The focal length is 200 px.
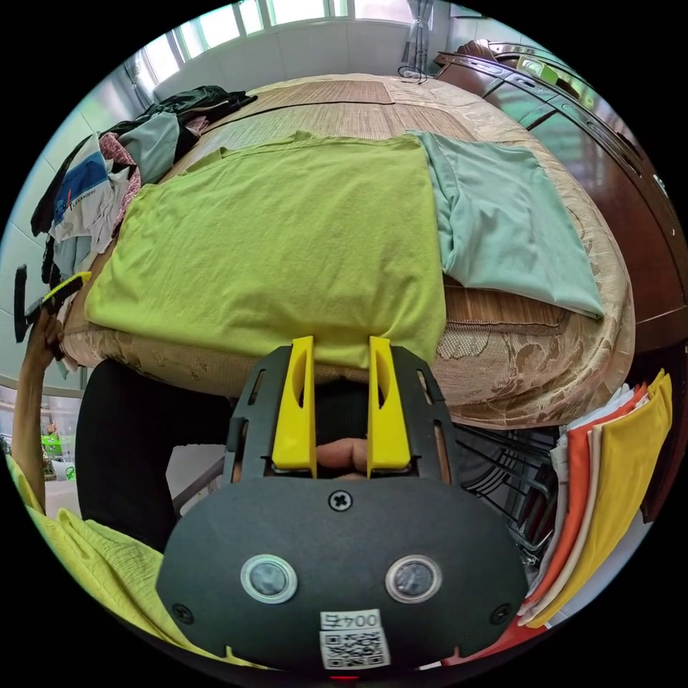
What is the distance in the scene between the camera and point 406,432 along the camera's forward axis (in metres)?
0.069

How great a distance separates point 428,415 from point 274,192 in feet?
1.041

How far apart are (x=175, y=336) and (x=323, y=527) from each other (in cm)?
27.2

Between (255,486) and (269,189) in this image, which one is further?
(269,189)

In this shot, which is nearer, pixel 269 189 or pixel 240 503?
pixel 240 503

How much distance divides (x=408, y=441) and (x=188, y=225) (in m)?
0.329

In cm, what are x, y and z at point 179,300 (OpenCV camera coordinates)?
(-19.8, -5.8, 19.2)

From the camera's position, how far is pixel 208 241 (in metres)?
0.197

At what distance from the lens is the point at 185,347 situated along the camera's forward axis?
0.213 m

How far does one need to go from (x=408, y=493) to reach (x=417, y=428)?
2.9 centimetres

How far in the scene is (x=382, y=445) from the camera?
0.066 m

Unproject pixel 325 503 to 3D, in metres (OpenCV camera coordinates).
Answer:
(-0.005, 0.042, 0.044)

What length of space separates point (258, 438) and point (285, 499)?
28mm

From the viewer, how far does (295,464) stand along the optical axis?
0.197 ft

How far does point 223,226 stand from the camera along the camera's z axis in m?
0.204

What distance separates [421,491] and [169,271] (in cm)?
30.4

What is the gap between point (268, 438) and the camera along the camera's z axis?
0.218ft

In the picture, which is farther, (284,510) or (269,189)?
(269,189)

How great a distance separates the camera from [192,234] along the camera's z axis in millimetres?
191

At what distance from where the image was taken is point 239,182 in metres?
0.215

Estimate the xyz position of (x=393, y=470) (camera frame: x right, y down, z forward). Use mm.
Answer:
(18, 42, 61)
